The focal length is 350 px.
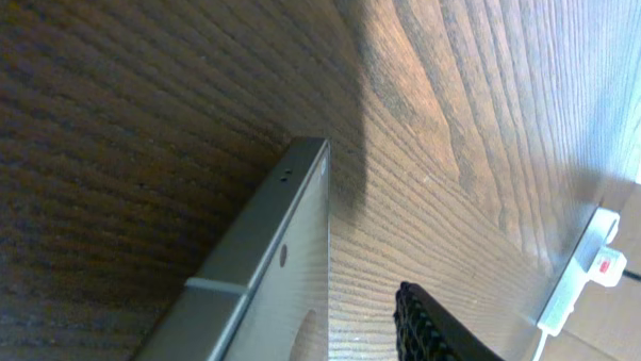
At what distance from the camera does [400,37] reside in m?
0.102

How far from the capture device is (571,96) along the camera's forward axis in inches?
9.34

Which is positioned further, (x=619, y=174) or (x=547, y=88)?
(x=619, y=174)

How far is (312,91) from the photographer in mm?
88

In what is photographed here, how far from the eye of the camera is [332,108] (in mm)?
94

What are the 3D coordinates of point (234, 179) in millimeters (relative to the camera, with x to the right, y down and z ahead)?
(-20, 0, 81)

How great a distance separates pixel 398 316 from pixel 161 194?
6.3 cm

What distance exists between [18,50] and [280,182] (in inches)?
1.80

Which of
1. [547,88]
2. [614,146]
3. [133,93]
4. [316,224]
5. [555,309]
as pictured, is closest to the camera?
[133,93]

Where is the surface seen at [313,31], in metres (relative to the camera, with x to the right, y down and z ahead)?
(-0.002, -0.035, 0.081)

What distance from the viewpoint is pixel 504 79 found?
0.158 metres

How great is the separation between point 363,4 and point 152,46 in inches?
2.12

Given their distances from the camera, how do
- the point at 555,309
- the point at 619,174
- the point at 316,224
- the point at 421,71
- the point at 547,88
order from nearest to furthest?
the point at 316,224
the point at 421,71
the point at 547,88
the point at 555,309
the point at 619,174

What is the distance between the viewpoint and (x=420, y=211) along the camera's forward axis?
148 mm

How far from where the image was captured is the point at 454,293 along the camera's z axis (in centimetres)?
21.5

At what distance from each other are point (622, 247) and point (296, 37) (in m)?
1.072

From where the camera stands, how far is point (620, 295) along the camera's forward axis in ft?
2.563

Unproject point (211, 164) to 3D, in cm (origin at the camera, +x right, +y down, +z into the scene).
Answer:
(-2.4, -0.3, 7.6)

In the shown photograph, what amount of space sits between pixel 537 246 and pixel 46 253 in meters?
0.379

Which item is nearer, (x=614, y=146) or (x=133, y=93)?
(x=133, y=93)

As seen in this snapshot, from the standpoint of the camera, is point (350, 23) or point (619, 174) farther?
point (619, 174)

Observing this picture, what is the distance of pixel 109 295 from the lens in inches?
2.80
